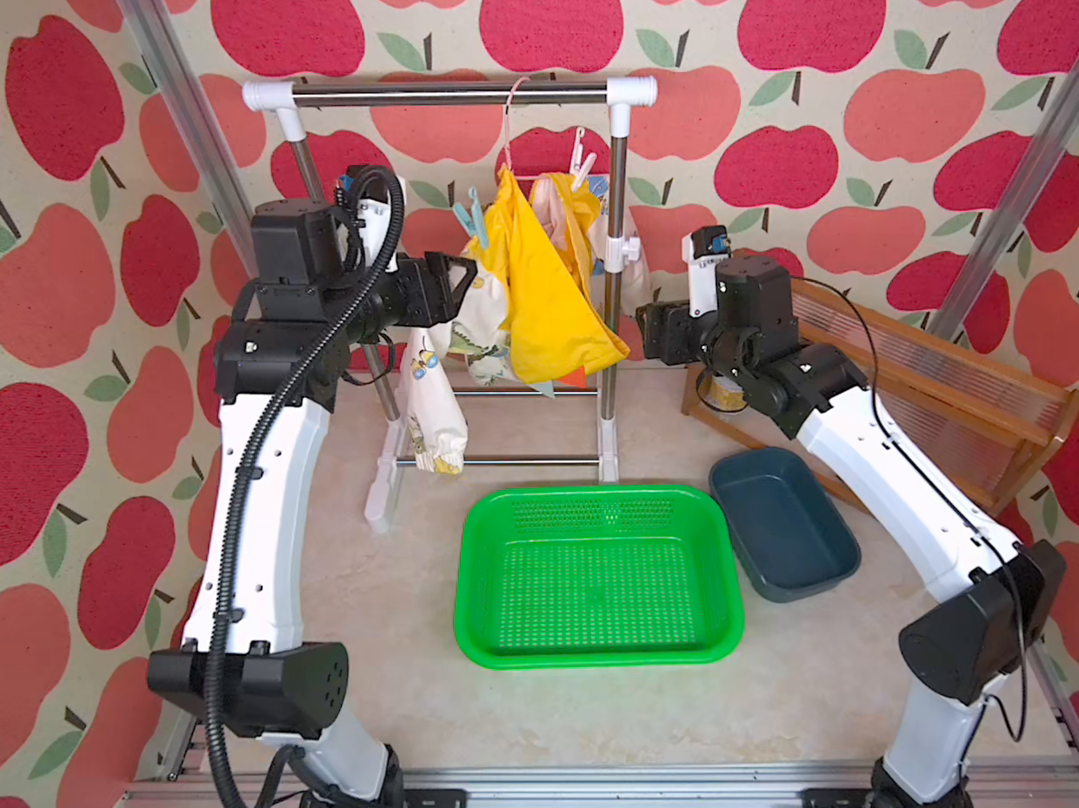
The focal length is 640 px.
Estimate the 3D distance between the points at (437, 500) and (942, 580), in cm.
76.1
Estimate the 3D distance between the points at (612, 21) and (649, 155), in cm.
18.7
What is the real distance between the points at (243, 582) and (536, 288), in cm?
49.2
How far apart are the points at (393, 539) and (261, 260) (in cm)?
60.9
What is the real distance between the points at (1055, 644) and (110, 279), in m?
1.328
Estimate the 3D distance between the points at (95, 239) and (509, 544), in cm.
64.8
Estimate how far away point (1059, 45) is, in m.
0.829
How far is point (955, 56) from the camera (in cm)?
85.1
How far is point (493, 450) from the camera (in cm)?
112.8
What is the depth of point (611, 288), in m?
0.878
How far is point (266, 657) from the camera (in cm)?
42.0
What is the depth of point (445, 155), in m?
0.950
